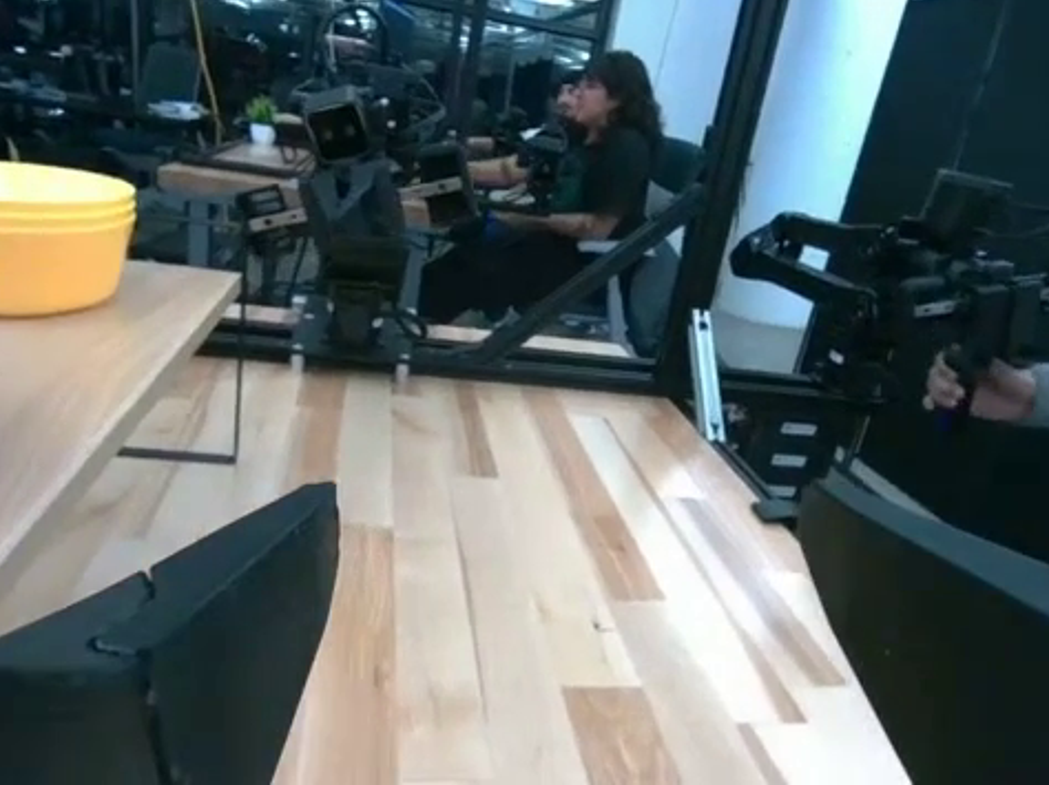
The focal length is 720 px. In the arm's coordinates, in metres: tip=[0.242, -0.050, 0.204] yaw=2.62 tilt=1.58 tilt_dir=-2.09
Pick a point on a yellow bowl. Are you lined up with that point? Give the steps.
Yellow bowl: at (54, 266)
Where the gripper would land if lowered vertically: below the image
Error right in the image: about -0.232 m
Error up in the image: about 0.247 m
Image right, in the arm's axes = (cos(yaw), sin(yaw)) = (cos(2.62), sin(2.62)) = (-0.867, 0.498)
Image up, in the arm's axes = (-sin(yaw), cos(yaw)) = (-0.498, -0.867)
Move = error right * image right + error up * image up = -0.232 * (-0.867, 0.498) + 0.247 * (-0.498, -0.867) = (0.078, -0.330) m
Target = tip + move = (0.242, -0.050) + (0.078, -0.330) = (0.320, -0.380) m
Distance to move = sqrt(0.078^2 + (-0.330)^2) = 0.339 m
Lined up (within 0.02 m)? 0.339 >= 0.02, so no
